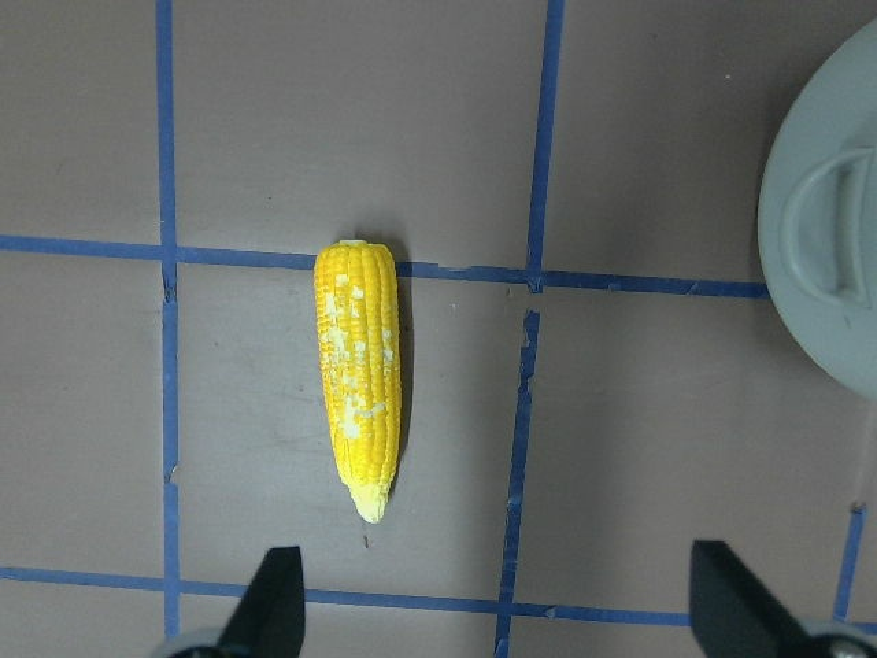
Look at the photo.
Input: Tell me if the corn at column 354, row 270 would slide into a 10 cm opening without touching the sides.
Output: yes
